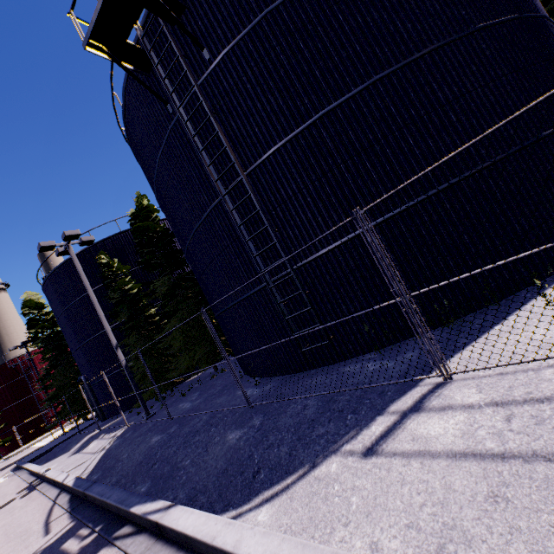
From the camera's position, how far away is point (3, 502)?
1243 centimetres

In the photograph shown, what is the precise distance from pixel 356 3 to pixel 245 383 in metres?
12.1

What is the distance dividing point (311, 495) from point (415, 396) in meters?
2.19

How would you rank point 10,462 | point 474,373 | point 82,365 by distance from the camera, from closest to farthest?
point 474,373
point 82,365
point 10,462

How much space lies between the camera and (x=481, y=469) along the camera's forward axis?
9.79 ft

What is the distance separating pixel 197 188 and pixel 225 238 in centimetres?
199

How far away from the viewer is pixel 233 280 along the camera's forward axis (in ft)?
31.6

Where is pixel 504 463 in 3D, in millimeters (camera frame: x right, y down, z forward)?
(2389, 1961, 2912)

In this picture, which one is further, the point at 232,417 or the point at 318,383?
the point at 232,417

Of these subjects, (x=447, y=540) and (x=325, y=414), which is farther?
(x=325, y=414)

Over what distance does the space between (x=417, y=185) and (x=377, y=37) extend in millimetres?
3776

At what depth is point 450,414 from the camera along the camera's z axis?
12.5ft

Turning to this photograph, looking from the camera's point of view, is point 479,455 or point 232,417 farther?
point 232,417

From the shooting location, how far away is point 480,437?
3.29m

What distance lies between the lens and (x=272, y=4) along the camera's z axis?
23.6ft

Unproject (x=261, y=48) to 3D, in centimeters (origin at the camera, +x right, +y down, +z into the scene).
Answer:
(-40, -607, 737)

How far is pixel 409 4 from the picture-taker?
6766mm

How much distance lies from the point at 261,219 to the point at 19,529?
11.5 m

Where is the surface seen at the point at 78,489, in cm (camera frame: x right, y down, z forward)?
(-574, 614, 801)

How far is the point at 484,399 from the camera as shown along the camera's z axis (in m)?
3.72

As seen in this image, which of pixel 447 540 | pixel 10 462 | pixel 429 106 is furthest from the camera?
pixel 10 462

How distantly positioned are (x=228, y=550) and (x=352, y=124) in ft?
27.0

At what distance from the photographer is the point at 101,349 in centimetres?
2077
